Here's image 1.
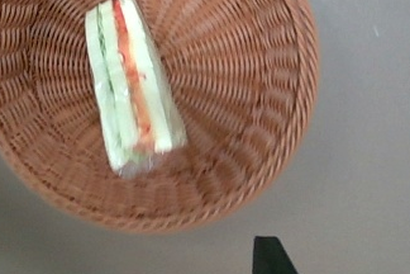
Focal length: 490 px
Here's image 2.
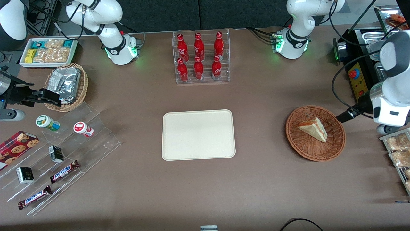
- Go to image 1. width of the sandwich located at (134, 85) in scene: 57mm
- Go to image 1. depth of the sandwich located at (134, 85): 377mm
